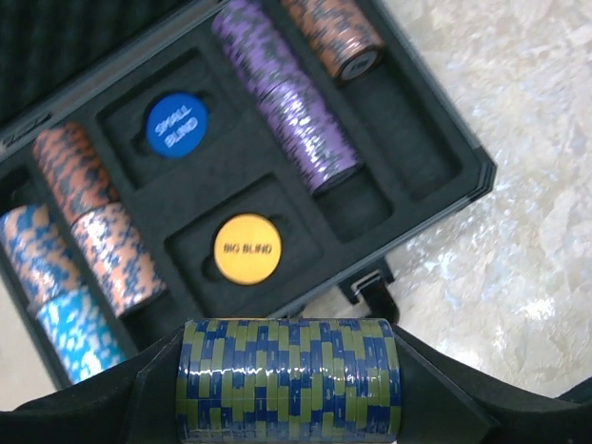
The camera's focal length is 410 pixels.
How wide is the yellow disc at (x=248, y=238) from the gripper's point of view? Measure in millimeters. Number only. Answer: 48
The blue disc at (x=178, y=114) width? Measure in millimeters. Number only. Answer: 49
